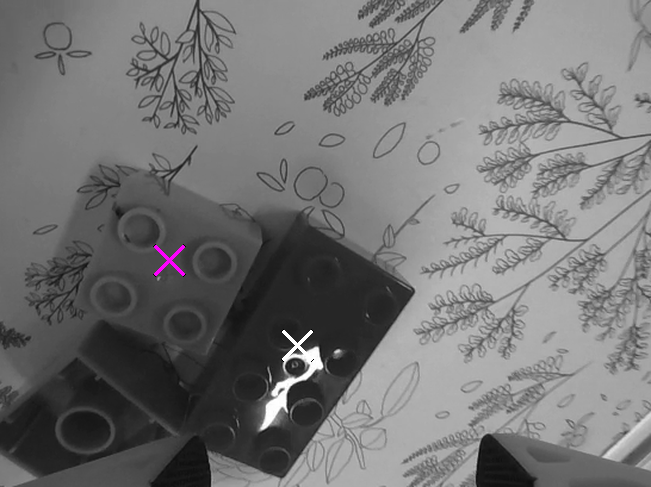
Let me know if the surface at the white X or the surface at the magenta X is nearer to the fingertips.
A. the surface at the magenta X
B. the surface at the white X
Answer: B
